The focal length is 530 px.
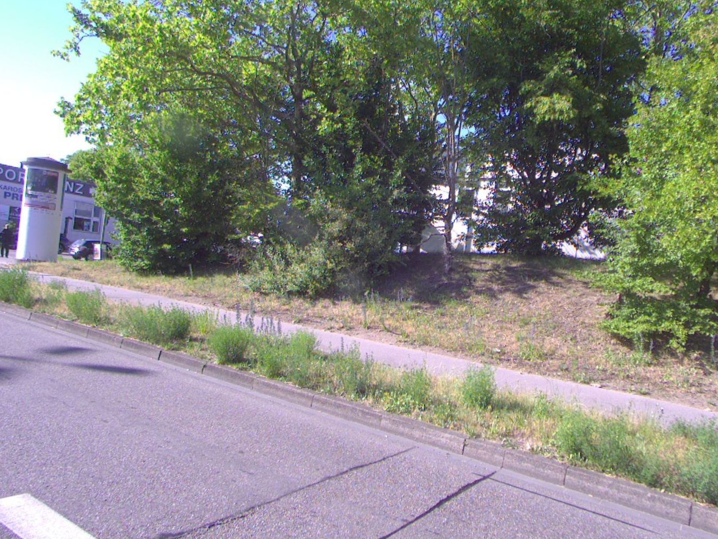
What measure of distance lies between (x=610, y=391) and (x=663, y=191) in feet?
14.1

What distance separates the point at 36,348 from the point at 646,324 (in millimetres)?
10163

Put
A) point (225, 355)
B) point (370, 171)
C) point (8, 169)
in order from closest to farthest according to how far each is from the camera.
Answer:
point (225, 355) < point (370, 171) < point (8, 169)

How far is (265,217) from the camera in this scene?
48.6 ft

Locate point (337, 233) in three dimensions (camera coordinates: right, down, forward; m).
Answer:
(-0.53, -0.91, 13.92)

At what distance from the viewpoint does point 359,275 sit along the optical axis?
1450cm

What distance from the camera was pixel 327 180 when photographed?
1740 cm

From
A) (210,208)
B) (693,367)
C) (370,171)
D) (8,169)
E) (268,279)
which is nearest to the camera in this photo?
(693,367)

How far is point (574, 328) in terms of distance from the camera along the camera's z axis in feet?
34.3

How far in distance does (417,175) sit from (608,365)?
10.5m

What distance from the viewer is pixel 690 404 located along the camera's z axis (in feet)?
24.5

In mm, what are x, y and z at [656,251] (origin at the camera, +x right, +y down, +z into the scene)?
(6026, -361, 10196)

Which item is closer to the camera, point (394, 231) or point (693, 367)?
point (693, 367)

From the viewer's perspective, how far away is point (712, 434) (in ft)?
17.3

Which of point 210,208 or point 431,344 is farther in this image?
point 210,208

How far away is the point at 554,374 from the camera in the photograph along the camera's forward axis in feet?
28.6

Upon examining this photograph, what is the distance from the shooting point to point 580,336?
1015 cm

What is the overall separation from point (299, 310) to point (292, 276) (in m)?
2.03

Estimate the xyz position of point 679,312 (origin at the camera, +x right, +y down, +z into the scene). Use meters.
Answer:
(5.86, 0.76, 9.12)

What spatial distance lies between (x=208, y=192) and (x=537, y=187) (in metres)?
9.75

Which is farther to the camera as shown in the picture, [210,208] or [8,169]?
[8,169]

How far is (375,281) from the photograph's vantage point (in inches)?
563

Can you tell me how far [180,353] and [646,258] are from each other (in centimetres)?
842
